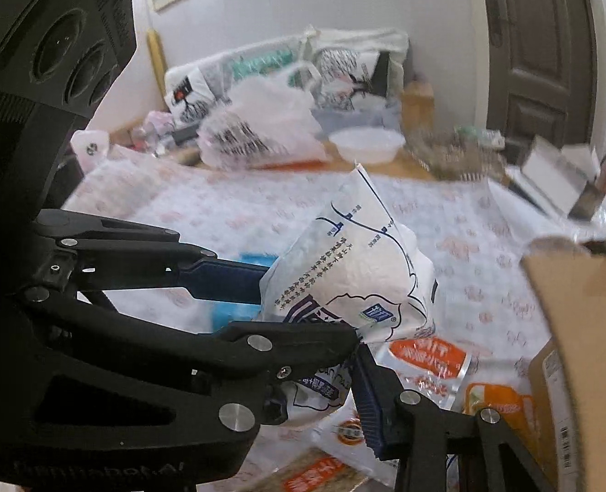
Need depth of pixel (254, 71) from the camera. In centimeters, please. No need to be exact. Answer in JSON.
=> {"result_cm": 143}
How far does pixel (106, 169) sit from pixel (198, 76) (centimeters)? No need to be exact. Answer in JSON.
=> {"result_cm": 164}
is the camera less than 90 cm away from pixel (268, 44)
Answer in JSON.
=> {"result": false}
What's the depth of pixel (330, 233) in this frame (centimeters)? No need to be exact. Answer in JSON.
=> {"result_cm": 9}
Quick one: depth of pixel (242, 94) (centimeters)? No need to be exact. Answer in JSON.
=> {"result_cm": 41}
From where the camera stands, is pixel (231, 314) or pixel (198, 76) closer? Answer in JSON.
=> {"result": "pixel (231, 314)"}
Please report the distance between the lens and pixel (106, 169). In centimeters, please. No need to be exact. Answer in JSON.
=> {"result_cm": 44}
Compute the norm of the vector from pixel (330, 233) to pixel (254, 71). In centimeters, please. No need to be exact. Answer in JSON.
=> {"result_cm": 172}
